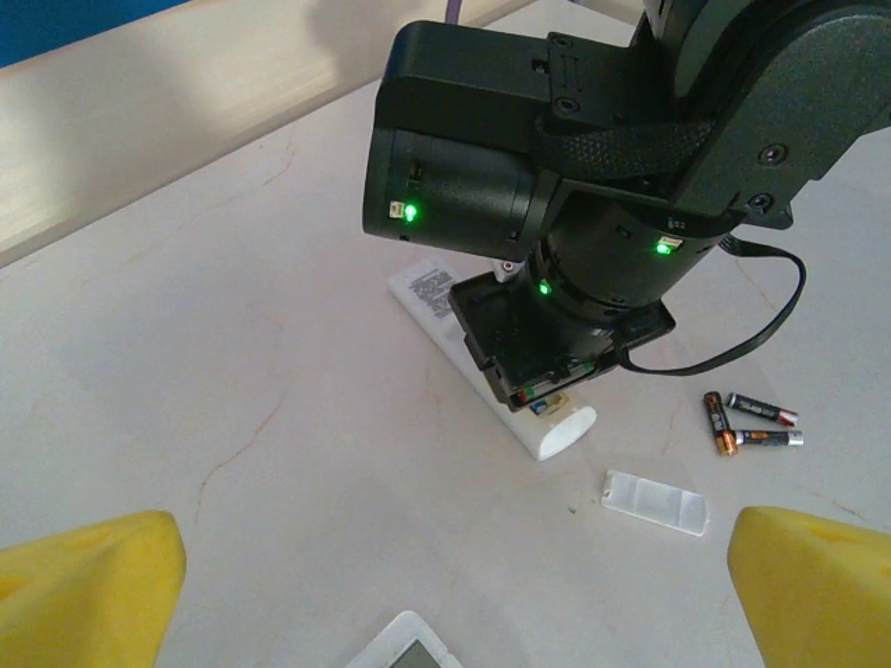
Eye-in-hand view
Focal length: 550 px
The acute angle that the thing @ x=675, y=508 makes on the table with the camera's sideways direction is 20°.
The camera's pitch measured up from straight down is 36°.
